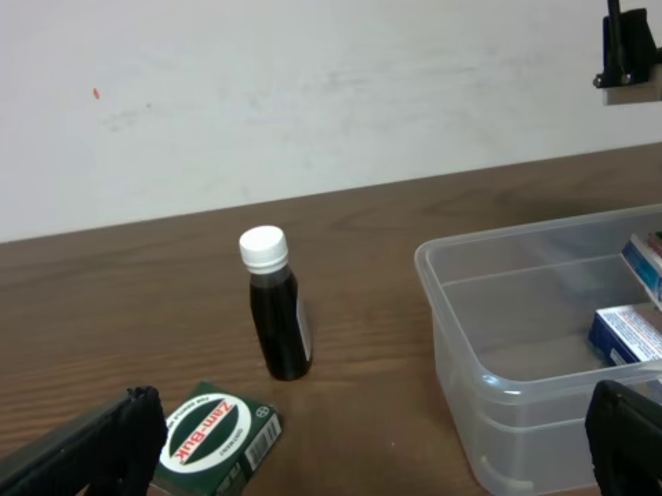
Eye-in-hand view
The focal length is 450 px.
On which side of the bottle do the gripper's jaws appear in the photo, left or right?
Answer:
Right
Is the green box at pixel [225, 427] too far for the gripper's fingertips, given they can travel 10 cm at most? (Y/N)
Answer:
Y
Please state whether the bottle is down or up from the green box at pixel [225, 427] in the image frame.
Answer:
Up
